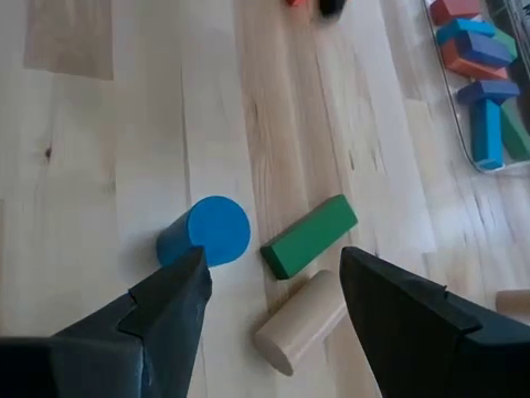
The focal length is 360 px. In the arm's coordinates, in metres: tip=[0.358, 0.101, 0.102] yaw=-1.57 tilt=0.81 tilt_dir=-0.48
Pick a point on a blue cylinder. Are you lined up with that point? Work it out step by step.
Blue cylinder: at (208, 234)
Where the gripper would land if lowered straight down: (184, 292)
Error right in the picture: about -0.009 m, ignoring height (the point only appears right of the landing spot because of the viewpoint)
Error up in the picture: about 0.017 m
Picture right, in the arm's axes = (cos(yaw), sin(yaw)) = (cos(-1.57), sin(-1.57)) = (0.001, -1.000)
Picture up, in the arm's axes = (-sin(yaw), cos(yaw)) = (1.000, 0.001)
Move = error right * picture right + error up * picture up = -0.009 * (0.001, -1.000) + 0.017 * (1.000, 0.001) = (0.017, 0.009) m
Target = tip + move = (0.358, 0.101) + (0.017, 0.009) = (0.375, 0.110) m
Length of the move = sqrt(0.017^2 + 0.009^2) = 0.019 m
Lined up (within 0.02 m)? 0.019 < 0.02, so yes
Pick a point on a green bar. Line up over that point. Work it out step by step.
Green bar: at (308, 234)
Where the gripper would land if lowered straight down: (184, 292)
Error right in the picture: about 0.076 m
Error up in the picture: about 0.038 m
Picture right, in the arm's axes = (cos(yaw), sin(yaw)) = (cos(-1.57), sin(-1.57)) = (0.001, -1.000)
Picture up, in the arm's axes = (-sin(yaw), cos(yaw)) = (1.000, 0.001)
Move = error right * picture right + error up * picture up = 0.076 * (0.001, -1.000) + 0.038 * (1.000, 0.001) = (0.038, -0.076) m
Target = tip + move = (0.358, 0.101) + (0.038, -0.076) = (0.396, 0.025) m
Length of the move = sqrt(0.038^2 + (-0.076)^2) = 0.085 m
Lined up already (within 0.02 m)? 0.085 >= 0.02, so no
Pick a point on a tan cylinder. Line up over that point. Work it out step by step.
Tan cylinder: at (299, 321)
Where the gripper would land if lowered straight down: (184, 292)
Error right in the picture: about 0.061 m
Error up in the picture: about -0.016 m
Picture right, in the arm's axes = (cos(yaw), sin(yaw)) = (cos(-1.57), sin(-1.57)) = (0.001, -1.000)
Picture up, in the arm's axes = (-sin(yaw), cos(yaw)) = (1.000, 0.001)
Move = error right * picture right + error up * picture up = 0.061 * (0.001, -1.000) + (-0.016) * (1.000, 0.001) = (-0.016, -0.061) m
Target = tip + move = (0.358, 0.101) + (-0.016, -0.061) = (0.342, 0.040) m
Length of the move = sqrt((-0.016)^2 + (-0.061)^2) = 0.063 m
Lined up already (within 0.02 m)? 0.063 >= 0.02, so no
